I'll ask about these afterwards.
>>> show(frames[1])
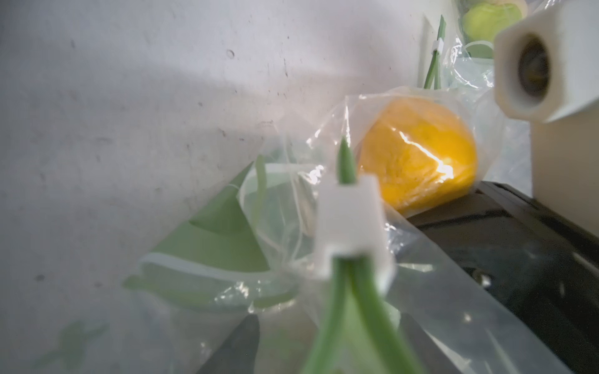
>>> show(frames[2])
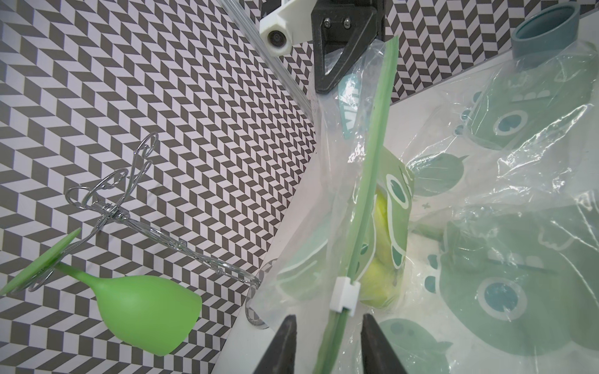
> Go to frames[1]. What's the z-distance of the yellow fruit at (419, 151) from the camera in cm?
About 10.4 centimetres from the camera.
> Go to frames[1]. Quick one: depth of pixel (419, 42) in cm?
23.7 centimetres, roughly.
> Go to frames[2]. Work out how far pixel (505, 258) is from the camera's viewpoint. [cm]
It's about 23.4 centimetres away.
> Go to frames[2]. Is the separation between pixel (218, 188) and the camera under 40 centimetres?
no
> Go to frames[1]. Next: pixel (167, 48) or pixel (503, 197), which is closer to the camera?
Pixel (167, 48), by the look of it.
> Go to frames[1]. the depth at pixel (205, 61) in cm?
Roughly 8.7 centimetres from the viewpoint.
